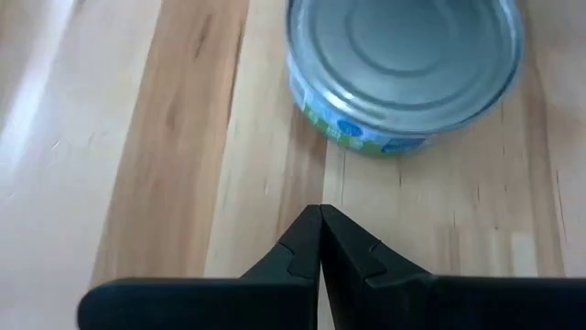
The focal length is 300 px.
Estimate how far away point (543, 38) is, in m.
0.145
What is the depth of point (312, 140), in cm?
13.0
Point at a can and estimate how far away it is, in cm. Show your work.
Location: (404, 64)
Opposite edges: (290, 77), (514, 77)
Span in pixels = 514 − 290 = 224 px
Physical span ≈ 7.4 cm
Depth = focal length × physical span ÷ span in pixels = 300 × 7.4 ÷ 224 = 9.9 cm
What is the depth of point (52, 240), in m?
0.118
